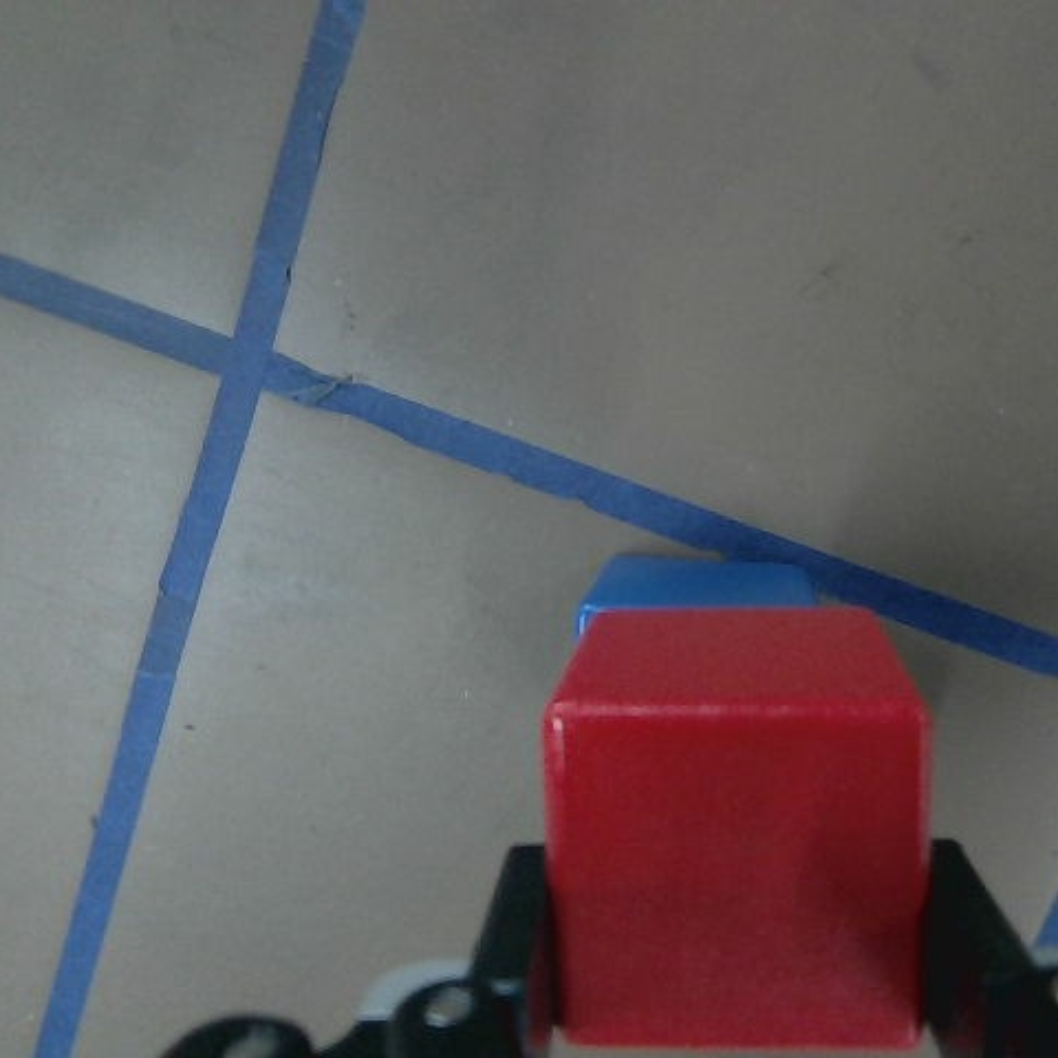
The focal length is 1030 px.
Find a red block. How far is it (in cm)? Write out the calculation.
Pixel: (735, 750)
Edge pixels: (547, 827), (926, 827)
Size in the image = 926 - 547 = 379 px
Real size ≈ 4.9 cm
Distance from the camera = focal length × real size / size in the image = 1030 × 4.9 / 379 = 13.3 cm
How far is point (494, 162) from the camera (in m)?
0.236
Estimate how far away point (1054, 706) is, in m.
0.248
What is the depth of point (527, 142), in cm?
23.5
